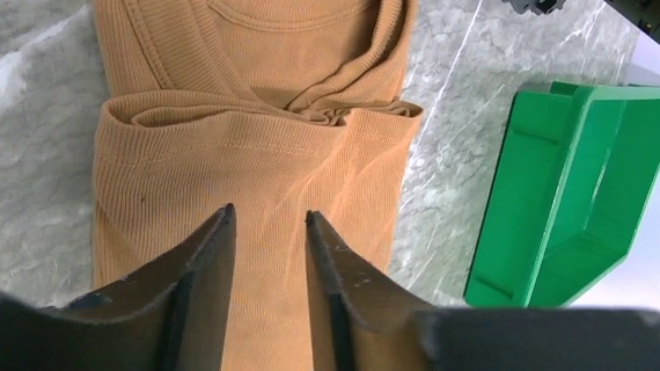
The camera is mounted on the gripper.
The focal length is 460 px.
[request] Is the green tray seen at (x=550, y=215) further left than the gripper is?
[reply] no
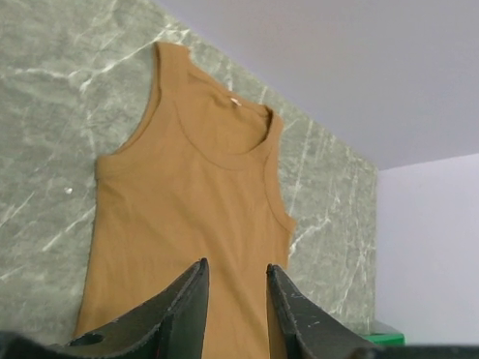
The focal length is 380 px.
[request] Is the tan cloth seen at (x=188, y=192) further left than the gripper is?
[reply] yes
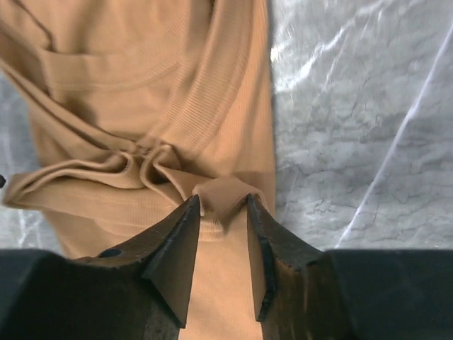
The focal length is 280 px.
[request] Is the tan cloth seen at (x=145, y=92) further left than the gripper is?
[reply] yes
